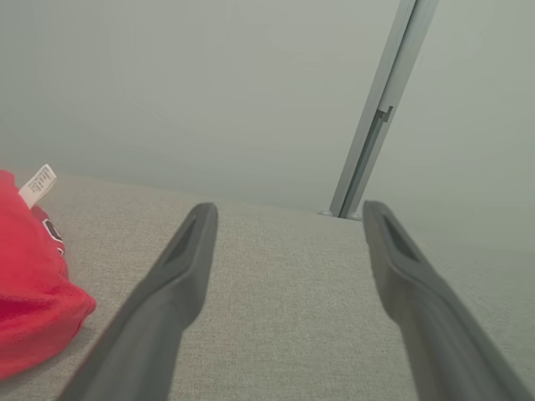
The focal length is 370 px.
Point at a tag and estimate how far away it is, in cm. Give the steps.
Position in the image: (42, 180)
Endpoints: (24, 200), (52, 171)
Apparent size = √((52 − 24)² + (200 − 171)²) = 40 px
True size ≈ 3.0 cm
Distance from the camera = focal length × true size / apparent size = 370 × 3.0 / 40 = 27.8 cm
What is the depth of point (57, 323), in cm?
20.9
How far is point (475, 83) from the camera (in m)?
0.781
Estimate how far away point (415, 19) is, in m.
0.707
